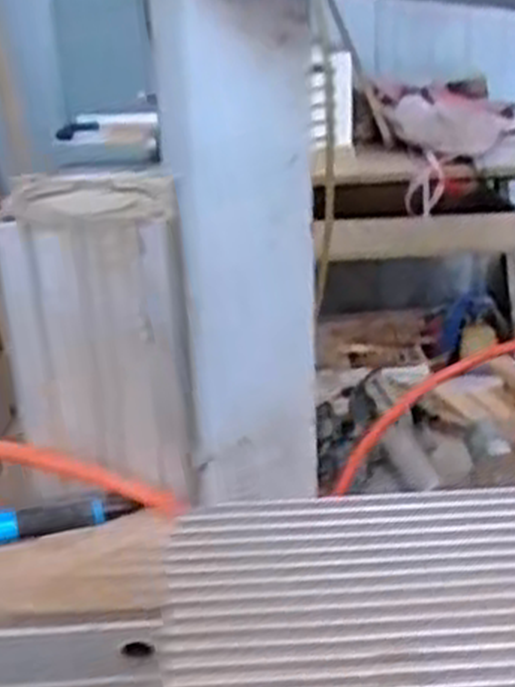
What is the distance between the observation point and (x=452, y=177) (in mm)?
2865

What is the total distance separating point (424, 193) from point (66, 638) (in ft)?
8.561

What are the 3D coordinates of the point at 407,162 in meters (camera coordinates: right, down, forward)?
(0.399, -0.473, 2.856)

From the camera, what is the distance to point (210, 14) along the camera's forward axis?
0.853 metres

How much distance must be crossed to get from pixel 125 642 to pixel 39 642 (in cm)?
3.1

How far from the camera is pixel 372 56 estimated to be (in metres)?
2.760

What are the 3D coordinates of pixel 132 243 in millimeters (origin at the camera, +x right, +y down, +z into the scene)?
(-44, -35, 385)

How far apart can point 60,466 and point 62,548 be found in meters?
0.032

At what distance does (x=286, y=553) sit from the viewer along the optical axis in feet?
1.274

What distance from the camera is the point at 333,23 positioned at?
2592 millimetres

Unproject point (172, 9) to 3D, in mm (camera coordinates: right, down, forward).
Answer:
(-64, -255, 858)

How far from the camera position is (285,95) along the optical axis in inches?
34.50

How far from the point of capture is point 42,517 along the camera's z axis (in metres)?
0.423

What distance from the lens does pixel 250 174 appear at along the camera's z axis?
0.899 meters

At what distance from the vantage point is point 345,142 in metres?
2.746
